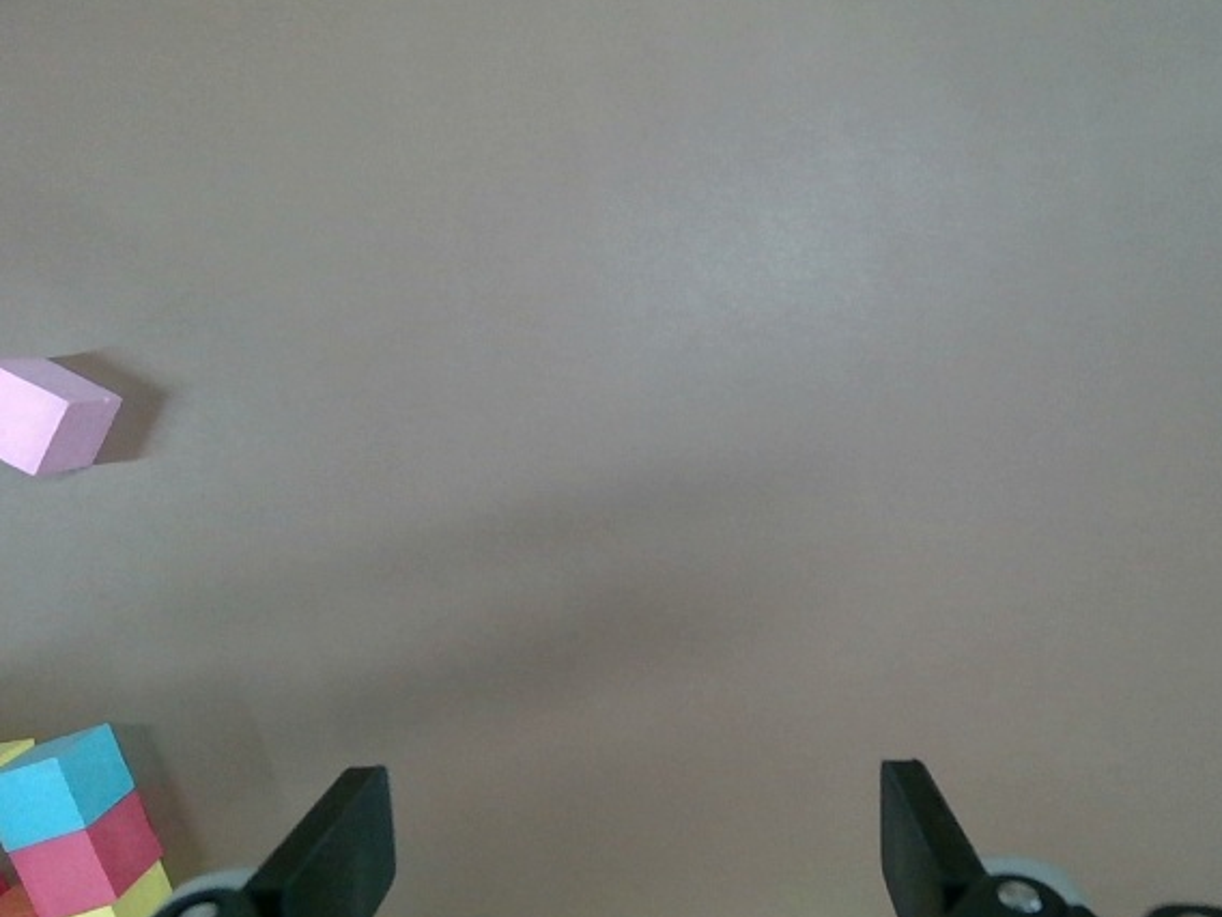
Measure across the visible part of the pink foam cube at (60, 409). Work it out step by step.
True size ~ 7.7 cm
Opposite edges: (60, 367), (60, 470)
Apparent size = 470 - 367 = 103 px
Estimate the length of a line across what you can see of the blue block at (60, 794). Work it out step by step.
True size ~ 7.0 cm
Opposite edges: (44, 743), (72, 831)
Apparent size = sqrt((72 - 44)**2 + (831 - 743)**2) = 92 px
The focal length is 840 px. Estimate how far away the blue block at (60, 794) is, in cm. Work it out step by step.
Distance = focal length * true size / apparent size = 840 * 7.0 / 92 = 63.9 cm
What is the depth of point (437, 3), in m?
0.59
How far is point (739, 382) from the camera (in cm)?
63.3
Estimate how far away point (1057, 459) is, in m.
0.65
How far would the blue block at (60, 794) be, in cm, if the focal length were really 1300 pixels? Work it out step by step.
Distance = focal length * true size / apparent size = 1300 * 7.0 / 92 = 98.9 cm
